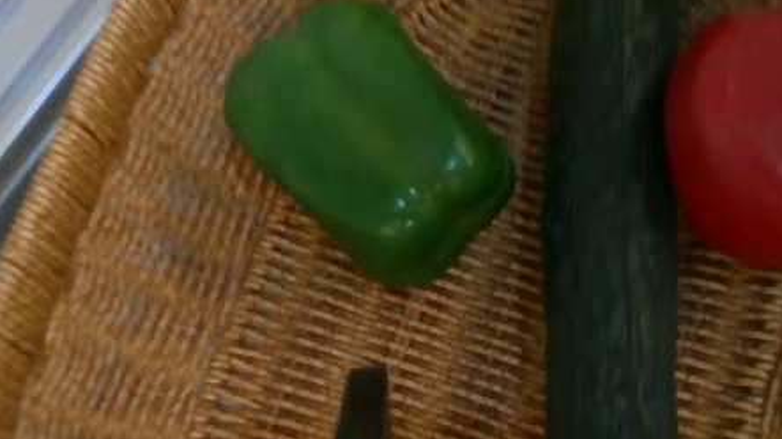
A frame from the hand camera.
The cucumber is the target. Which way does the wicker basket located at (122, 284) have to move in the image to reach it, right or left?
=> right
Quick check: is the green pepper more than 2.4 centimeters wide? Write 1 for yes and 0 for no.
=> 1
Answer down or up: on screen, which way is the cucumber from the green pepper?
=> down
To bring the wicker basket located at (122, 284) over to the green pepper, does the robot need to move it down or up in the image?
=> up
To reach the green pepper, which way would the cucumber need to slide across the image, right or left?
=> left
